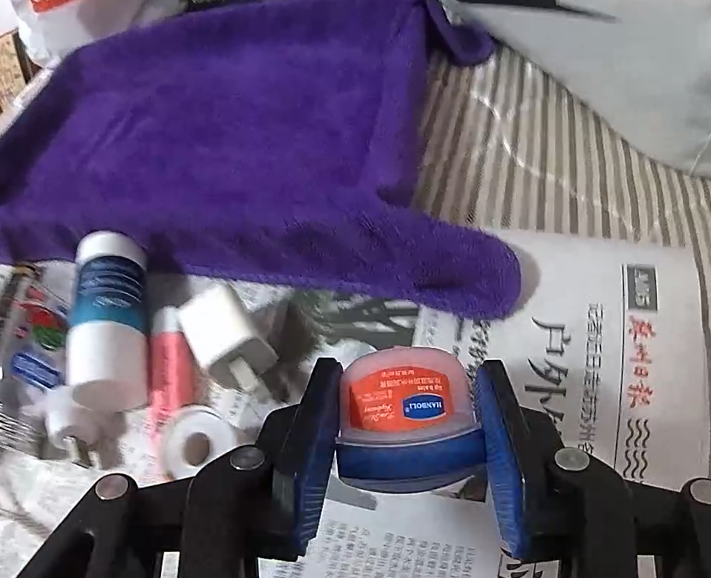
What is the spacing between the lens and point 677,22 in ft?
0.44

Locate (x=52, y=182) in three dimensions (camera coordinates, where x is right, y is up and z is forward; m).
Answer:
(-0.227, 0.073, 0.277)

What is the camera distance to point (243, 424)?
170 millimetres

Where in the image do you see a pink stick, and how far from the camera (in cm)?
(168, 367), 17.6 cm

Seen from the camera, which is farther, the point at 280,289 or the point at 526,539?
the point at 280,289

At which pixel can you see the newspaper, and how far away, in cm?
(614, 367), 14.6 cm

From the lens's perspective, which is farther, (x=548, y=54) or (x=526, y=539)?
(x=548, y=54)

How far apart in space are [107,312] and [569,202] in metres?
0.21

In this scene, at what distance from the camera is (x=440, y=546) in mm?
133

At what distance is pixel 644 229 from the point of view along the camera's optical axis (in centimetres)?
18.1

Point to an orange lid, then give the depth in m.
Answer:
(404,419), 0.100 m

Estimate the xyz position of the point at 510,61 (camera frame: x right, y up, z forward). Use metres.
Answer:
(0.101, 0.151, 0.264)

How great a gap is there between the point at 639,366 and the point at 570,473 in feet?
0.33

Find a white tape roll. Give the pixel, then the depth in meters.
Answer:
[193,445], 0.140 meters

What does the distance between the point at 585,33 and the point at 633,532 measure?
0.744 ft

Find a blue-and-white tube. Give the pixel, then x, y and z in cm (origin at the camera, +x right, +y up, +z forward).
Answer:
[106,314], at (-10.3, -1.2, 16.9)

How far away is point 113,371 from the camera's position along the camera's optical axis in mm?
159

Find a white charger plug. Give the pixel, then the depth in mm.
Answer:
[225, 337], 161 mm

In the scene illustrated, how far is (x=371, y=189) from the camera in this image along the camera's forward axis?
16.3 cm

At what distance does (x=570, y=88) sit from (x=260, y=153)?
183 millimetres

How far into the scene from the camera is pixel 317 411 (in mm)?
95

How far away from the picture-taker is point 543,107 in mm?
234

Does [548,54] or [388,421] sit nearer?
[388,421]
